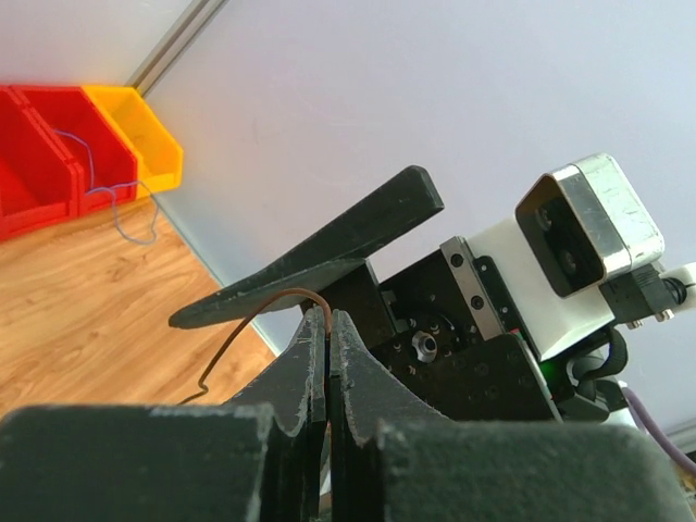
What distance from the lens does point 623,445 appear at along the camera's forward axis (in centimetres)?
3.4

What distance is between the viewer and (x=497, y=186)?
74.0 cm

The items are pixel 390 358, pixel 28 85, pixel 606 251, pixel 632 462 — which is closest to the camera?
pixel 632 462

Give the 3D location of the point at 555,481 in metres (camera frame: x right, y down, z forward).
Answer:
(0.014, 0.015, 0.032)

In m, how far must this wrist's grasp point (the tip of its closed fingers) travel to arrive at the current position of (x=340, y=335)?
0.033

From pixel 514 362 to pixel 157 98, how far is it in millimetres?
831

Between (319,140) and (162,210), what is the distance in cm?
31.3

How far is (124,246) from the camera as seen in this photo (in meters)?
0.707

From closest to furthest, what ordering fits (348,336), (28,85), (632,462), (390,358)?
(632,462), (348,336), (390,358), (28,85)

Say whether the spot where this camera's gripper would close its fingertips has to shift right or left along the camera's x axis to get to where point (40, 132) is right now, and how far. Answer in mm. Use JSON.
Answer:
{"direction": "left", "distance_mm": 391}

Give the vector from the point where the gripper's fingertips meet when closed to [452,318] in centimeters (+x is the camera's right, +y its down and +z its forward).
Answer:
(5.3, 0.7, 6.1)

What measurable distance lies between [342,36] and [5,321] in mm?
597

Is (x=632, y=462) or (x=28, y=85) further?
(x=28, y=85)

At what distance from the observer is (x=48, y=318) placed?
55.0 cm

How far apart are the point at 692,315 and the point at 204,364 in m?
0.746

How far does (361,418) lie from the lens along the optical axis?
0.229ft

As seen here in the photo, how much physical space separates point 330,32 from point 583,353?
660mm

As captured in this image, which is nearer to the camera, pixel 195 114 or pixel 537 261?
pixel 537 261

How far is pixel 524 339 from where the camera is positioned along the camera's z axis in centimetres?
19.0

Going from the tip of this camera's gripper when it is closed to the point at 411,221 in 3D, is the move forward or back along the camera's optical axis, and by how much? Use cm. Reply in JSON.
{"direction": "forward", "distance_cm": 4.4}

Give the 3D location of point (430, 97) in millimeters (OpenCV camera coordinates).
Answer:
(124, -249, 721)

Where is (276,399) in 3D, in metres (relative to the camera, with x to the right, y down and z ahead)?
(-0.012, 0.023, 0.079)

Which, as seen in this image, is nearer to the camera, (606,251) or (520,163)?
(606,251)

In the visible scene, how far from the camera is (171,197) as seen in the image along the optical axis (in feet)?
2.836

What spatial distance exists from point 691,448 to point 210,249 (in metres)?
0.894

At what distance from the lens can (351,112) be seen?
0.757 m

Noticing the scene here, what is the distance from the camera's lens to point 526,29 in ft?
2.168
